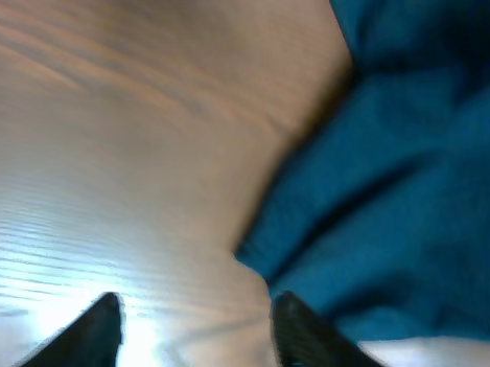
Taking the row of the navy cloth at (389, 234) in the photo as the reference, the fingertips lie below it.
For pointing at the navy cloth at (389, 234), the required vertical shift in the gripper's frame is down.
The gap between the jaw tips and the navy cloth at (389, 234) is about 31.6 centimeters.
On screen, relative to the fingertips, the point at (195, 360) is lower.
